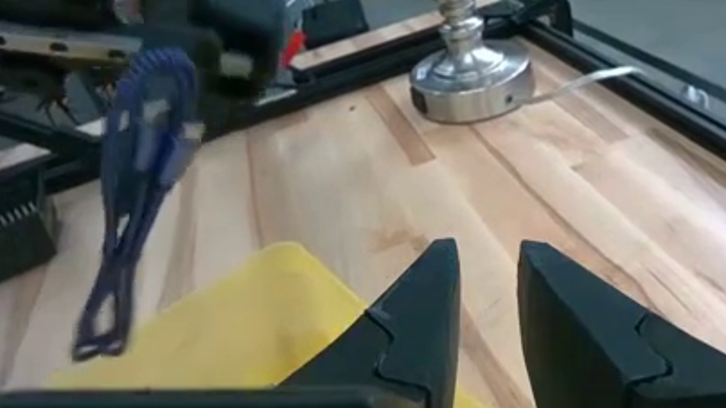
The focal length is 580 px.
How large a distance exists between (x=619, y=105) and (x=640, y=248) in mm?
196

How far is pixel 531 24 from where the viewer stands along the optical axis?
0.672 metres

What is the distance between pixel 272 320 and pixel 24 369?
19.5 cm

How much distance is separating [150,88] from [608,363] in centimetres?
19.6

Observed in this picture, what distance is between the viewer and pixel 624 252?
14.45 inches

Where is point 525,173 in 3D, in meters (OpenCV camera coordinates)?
(0.134, -0.025, 0.468)

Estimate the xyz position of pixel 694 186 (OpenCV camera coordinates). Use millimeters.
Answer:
(240, -12, 396)

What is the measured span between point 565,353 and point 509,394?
25.8cm

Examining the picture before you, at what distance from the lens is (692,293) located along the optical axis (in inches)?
12.79

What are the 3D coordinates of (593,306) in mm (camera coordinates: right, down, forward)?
(30, 13, 73)

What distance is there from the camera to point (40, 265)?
0.564 meters

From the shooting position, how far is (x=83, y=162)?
2.202ft

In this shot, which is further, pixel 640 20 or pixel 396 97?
pixel 640 20

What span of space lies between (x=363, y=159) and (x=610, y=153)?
22.5 centimetres

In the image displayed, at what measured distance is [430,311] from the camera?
77 millimetres

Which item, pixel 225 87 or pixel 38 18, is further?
pixel 225 87

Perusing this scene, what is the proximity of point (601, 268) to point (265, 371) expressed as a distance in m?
0.221

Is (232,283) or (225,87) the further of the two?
(232,283)

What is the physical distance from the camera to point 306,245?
47.7 centimetres

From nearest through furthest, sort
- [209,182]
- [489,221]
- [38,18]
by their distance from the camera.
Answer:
[38,18]
[489,221]
[209,182]

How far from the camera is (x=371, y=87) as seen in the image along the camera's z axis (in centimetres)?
68.7

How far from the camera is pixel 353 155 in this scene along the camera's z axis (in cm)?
57.2

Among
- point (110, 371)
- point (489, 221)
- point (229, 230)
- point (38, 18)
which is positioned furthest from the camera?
point (229, 230)
